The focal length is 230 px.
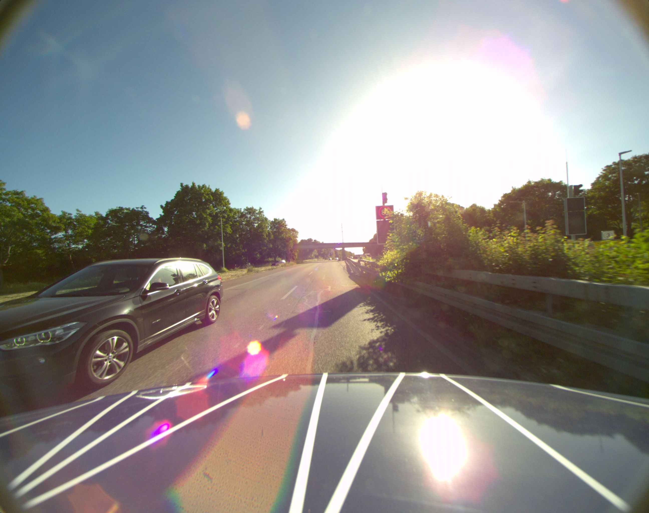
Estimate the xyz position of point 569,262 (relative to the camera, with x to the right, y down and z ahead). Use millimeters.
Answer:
(3285, 49, 3072)

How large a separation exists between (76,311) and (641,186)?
74.2 m

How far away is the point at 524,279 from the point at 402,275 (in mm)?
3854

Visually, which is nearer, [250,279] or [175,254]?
[250,279]

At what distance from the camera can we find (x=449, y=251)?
18.1 feet

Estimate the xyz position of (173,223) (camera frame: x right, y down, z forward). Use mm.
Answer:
(-30398, -7113, 45589)

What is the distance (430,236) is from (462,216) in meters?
1.54

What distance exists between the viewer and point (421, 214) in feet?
21.6

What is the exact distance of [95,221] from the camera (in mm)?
38864

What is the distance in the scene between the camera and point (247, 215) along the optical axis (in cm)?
5462

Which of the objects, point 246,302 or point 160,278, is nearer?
point 160,278

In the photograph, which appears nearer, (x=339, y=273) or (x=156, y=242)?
(x=339, y=273)

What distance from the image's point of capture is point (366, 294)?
967cm

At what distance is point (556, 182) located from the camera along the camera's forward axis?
49.1 m

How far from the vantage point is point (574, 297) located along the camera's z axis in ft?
10.3

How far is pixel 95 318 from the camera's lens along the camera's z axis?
2.93 meters

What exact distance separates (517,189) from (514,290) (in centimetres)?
6876

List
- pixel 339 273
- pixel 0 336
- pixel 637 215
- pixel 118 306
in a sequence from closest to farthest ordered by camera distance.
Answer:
pixel 0 336 → pixel 118 306 → pixel 339 273 → pixel 637 215

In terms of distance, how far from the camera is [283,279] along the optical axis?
1722 centimetres

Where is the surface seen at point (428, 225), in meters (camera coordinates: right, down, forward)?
(2.85, -0.92, 6.31)

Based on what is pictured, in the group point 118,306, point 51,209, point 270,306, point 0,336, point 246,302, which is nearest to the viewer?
point 0,336

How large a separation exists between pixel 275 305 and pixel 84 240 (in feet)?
161

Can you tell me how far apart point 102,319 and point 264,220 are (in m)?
54.0
